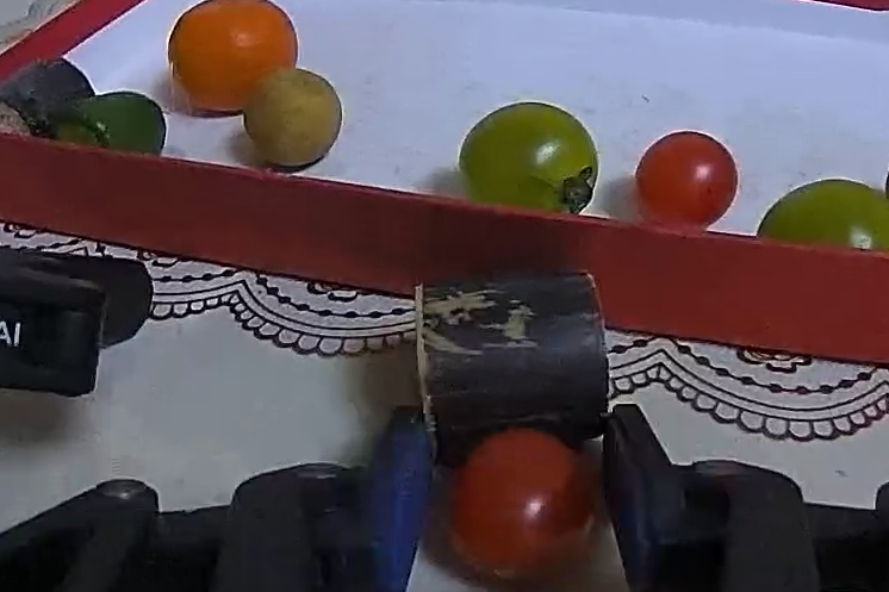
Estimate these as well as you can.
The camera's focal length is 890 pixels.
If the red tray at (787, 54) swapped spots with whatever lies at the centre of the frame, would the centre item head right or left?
right
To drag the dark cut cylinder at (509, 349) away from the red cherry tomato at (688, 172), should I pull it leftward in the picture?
yes
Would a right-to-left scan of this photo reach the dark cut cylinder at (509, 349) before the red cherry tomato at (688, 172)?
no
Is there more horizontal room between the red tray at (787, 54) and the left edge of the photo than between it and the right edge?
yes
